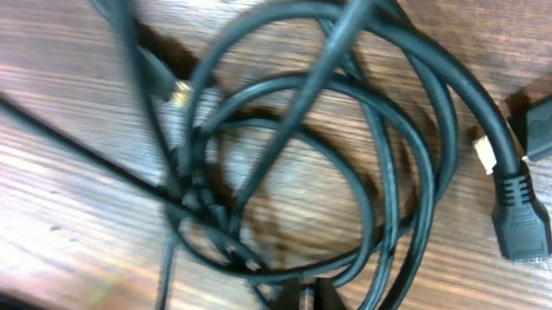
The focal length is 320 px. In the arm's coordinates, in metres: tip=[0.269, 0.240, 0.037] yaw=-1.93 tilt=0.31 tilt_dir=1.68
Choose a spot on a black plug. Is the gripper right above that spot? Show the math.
Black plug: pixel (520, 212)
Where the gripper would land: (343, 198)
Error right in the image ≈ 0.057 m
Error up in the image ≈ 0.019 m (measured in the arm's xy plane; from this camera angle, the point appears below the landing spot)
Image right, in the arm's axes = (cos(yaw), sin(yaw)) = (cos(-1.93), sin(-1.93)) = (-0.352, -0.936)
Image up, in the arm's axes = (-sin(yaw), cos(yaw)) = (0.936, -0.352)
Move = error right · image right + error up · image up = 0.057 · (-0.352, -0.936) + 0.019 · (0.936, -0.352) = (-0.002, -0.060) m
Target = tip + move = (0.269, 0.240) + (-0.002, -0.060) = (0.267, 0.180) m
Length of the move = √((-0.002)² + (-0.060)²) = 0.060 m
Lined up (within 0.02 m)? 0.060 ≥ 0.02, so no
